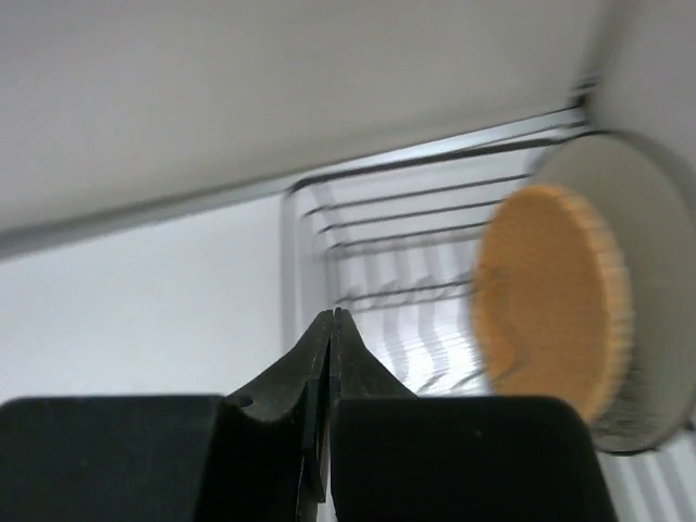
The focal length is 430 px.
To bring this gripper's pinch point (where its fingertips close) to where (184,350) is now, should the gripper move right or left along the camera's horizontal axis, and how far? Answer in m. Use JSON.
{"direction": "left", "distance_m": 0.169}

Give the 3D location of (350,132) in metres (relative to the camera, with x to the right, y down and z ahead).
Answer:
(0.001, -0.161, 0.525)

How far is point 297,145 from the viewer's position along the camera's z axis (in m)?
0.536

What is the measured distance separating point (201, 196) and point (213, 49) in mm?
185

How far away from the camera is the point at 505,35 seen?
1.401 ft

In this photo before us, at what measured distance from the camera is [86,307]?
49.4 cm

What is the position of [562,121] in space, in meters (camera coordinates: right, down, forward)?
(0.253, -0.170, 0.508)

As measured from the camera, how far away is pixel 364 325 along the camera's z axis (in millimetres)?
430

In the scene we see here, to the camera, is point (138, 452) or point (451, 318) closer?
point (138, 452)

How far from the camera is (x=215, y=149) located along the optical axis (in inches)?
20.97

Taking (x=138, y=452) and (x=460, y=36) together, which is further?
(x=460, y=36)

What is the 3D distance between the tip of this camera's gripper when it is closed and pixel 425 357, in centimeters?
27.7

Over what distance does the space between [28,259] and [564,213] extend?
61.0 cm

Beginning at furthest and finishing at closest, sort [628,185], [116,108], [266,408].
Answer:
[116,108], [628,185], [266,408]

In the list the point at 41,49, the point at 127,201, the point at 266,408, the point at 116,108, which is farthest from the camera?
the point at 127,201

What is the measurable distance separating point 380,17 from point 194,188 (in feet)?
1.000

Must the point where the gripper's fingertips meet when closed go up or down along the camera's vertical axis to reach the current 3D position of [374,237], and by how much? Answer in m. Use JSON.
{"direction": "up", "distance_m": 0.048}

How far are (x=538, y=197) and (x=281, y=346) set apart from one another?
0.279m

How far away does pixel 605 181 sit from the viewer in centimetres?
31.5

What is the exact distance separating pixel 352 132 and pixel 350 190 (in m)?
0.078

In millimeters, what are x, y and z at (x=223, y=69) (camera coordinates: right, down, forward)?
(-129, -199, 435)

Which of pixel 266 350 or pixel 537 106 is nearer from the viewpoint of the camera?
pixel 266 350

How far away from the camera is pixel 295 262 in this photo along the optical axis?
0.475 meters

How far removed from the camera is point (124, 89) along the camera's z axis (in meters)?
0.446

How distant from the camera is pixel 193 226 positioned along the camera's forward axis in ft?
1.709

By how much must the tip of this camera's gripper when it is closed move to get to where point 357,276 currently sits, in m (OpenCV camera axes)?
(0.013, -0.006, 0.307)

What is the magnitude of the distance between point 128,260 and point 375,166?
317 millimetres
